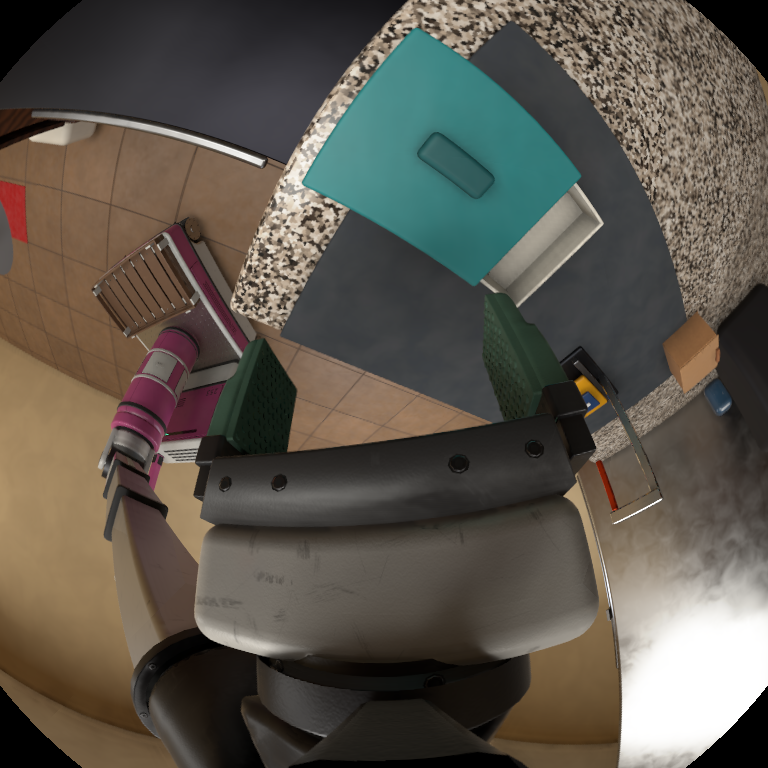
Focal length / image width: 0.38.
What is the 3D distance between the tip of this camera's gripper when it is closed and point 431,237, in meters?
0.127

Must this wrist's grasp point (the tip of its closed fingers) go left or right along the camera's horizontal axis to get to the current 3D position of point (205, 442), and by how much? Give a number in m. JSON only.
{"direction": "left", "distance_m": 0.059}

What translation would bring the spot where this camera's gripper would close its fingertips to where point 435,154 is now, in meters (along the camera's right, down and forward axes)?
(0.036, -0.131, 0.017)

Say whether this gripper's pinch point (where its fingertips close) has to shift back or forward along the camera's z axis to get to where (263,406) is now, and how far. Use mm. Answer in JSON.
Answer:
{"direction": "back", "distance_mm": 18}

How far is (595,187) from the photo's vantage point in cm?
18.9

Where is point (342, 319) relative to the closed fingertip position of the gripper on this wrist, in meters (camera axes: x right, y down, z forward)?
(-0.043, -0.053, 0.181)

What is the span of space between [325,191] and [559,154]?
6.98 inches

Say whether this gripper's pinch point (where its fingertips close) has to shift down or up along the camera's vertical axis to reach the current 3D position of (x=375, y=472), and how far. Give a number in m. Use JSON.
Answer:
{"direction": "down", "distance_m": 0.037}

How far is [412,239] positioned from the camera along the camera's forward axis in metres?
0.205

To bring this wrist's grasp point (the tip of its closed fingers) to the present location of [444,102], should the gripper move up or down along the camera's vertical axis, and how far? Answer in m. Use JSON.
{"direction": "up", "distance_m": 0.164}

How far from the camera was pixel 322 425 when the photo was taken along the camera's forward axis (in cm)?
217.9

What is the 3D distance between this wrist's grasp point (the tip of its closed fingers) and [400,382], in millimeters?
267

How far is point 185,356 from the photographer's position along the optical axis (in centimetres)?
105.5

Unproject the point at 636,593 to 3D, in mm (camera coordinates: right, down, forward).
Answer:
(723, 600, 461)

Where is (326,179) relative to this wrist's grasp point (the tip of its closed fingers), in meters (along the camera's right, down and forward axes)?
(-0.037, -0.124, 0.035)

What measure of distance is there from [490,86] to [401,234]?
134 millimetres

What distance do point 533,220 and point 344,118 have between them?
160 mm

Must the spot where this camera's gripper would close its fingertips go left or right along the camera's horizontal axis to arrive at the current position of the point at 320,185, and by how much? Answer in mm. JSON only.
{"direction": "left", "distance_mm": 42}

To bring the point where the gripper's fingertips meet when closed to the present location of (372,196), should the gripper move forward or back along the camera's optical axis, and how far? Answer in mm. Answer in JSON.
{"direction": "forward", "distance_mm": 48}

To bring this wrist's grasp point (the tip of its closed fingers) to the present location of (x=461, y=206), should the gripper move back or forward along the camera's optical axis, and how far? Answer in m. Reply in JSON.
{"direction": "forward", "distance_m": 0.054}
